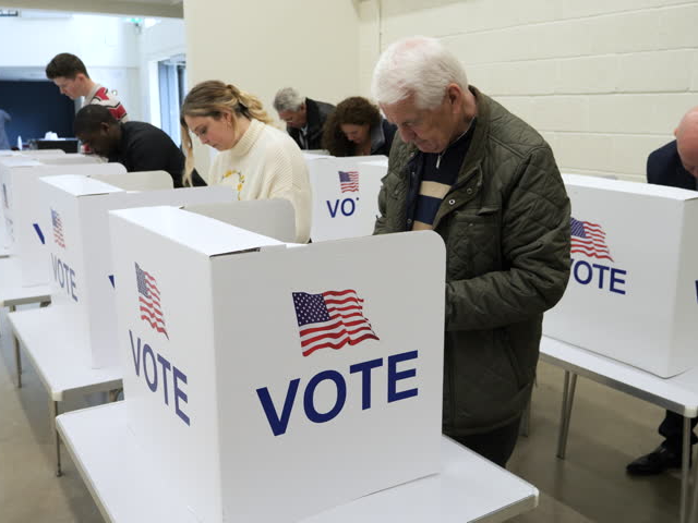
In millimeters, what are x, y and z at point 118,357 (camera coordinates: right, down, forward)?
(-574, 240, 1685)

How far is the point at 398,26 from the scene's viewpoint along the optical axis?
4849 mm

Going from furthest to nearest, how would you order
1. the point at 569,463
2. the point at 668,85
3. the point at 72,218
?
the point at 668,85 → the point at 569,463 → the point at 72,218

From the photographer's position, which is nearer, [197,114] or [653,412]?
[197,114]

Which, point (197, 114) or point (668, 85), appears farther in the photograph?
point (668, 85)

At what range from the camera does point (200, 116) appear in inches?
77.7

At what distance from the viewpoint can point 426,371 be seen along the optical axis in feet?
3.38

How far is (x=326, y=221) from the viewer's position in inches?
122

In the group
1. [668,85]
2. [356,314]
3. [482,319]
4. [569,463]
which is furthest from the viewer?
[668,85]

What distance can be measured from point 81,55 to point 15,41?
905 mm

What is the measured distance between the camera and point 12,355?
3.51m

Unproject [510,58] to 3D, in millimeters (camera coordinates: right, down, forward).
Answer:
(916, -1150, 3835)

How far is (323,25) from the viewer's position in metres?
5.17

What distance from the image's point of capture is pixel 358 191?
9.68ft

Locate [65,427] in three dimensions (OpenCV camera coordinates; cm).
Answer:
(-52, 31, 125)

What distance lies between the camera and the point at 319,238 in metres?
3.13

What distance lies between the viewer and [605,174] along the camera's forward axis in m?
3.33

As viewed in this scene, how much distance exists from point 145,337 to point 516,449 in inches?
72.7

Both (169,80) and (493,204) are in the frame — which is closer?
(493,204)

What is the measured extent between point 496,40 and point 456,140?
296cm

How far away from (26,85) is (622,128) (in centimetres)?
1330

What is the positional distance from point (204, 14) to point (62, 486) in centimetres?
352

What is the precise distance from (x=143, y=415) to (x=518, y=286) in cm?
66
